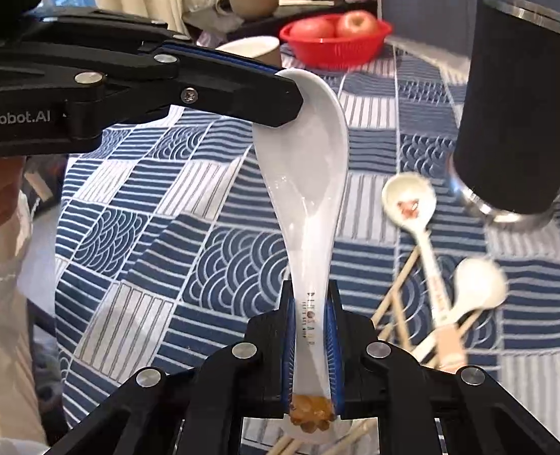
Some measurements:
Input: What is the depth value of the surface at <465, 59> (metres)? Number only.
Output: 0.420
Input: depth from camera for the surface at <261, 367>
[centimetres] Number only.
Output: 7.9
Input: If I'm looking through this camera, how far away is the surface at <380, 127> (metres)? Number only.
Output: 0.312
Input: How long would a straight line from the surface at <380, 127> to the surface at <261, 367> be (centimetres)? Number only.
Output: 29.6
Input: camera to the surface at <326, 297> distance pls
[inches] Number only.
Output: 4.1
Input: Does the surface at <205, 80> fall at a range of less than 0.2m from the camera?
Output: yes
